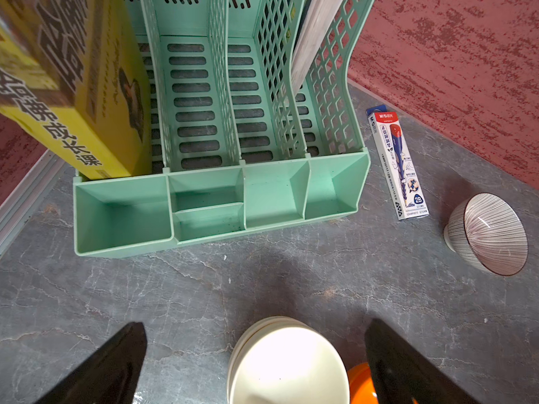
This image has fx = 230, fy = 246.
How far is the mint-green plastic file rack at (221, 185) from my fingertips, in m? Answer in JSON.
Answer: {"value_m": 0.210}
